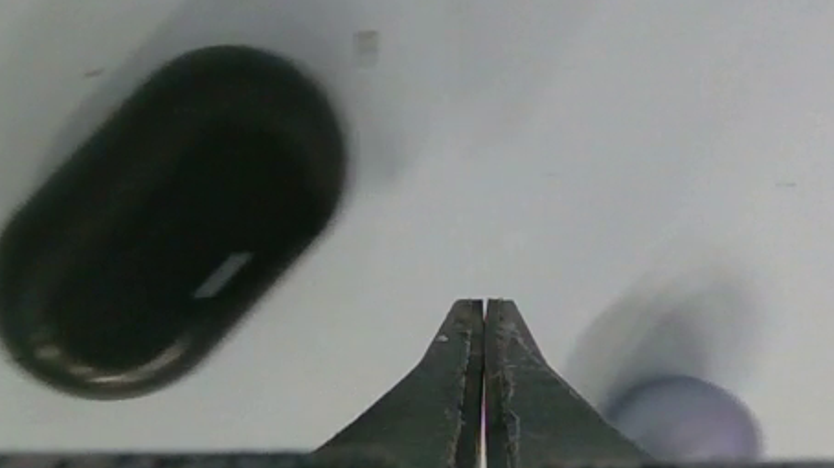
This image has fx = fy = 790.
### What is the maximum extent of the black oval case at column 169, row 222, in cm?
Roughly 7cm at its longest.

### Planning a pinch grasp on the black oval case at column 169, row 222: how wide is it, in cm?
The black oval case at column 169, row 222: about 4cm.

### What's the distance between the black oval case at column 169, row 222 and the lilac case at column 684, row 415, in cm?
I'd say 13cm.

